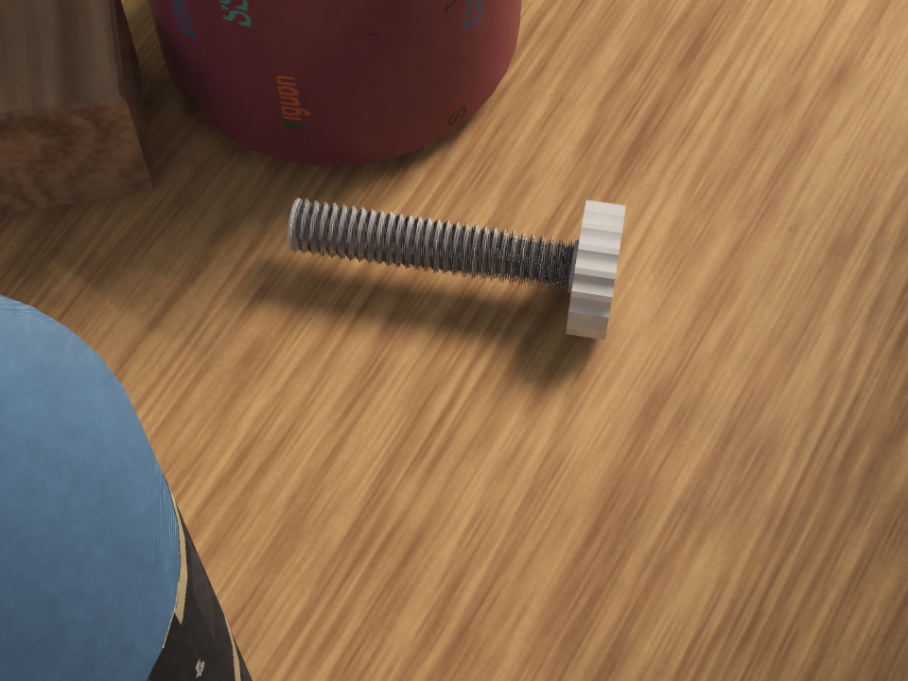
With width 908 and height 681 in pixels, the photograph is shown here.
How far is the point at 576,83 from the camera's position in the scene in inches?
15.13

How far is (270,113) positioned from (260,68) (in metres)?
0.016

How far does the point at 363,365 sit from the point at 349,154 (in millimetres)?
49

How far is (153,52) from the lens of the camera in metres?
0.389

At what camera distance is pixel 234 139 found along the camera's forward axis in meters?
0.369

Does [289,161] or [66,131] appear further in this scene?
[289,161]

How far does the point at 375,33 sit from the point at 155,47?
0.277 feet

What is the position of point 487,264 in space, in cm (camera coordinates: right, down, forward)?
(0.7, -1.6, 34.3)

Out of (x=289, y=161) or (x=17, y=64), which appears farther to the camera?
(x=289, y=161)

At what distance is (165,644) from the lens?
20.5 cm

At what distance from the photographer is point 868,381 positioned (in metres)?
0.349

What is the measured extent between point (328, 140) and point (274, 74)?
0.025m

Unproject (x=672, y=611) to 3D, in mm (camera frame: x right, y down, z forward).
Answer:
(44, 54, 326)

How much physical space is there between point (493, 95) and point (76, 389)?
212mm

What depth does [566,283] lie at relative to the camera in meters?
0.344

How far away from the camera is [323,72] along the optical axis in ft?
1.102

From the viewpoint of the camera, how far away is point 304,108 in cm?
34.8

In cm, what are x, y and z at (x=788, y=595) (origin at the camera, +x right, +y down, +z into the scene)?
(6.7, 5.1, 32.8)

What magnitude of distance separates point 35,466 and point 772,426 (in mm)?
204

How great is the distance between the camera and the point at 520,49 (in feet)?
1.276
